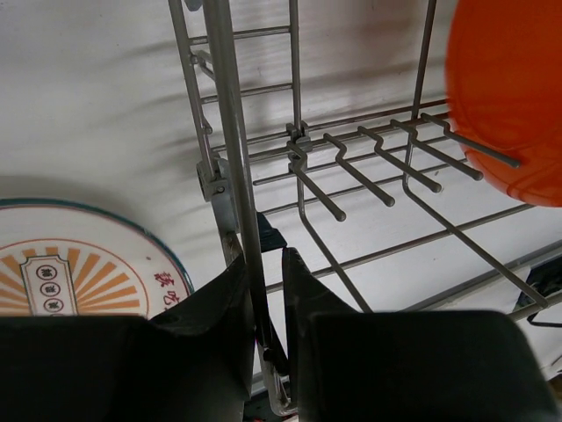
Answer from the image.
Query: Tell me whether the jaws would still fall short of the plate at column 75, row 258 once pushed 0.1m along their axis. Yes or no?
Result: No
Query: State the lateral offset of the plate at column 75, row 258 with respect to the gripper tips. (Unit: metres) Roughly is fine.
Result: 0.14m left or so.
